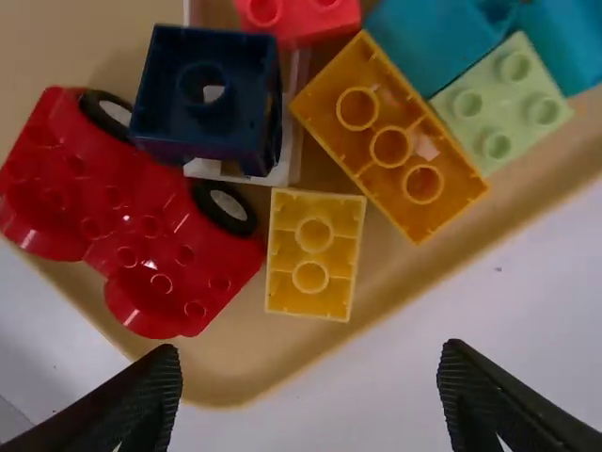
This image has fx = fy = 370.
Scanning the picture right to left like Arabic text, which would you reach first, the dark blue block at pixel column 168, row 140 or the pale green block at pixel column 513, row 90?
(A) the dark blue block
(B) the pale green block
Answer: (B)
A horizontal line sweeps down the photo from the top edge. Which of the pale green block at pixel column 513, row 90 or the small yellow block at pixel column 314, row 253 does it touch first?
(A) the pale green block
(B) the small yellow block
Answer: (A)
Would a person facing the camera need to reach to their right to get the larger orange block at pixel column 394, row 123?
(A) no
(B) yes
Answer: (A)
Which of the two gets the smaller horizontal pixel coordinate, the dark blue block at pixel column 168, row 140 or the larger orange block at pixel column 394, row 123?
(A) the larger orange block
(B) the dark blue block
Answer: (B)
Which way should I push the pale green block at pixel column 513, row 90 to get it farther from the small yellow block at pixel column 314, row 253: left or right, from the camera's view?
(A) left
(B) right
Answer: (B)
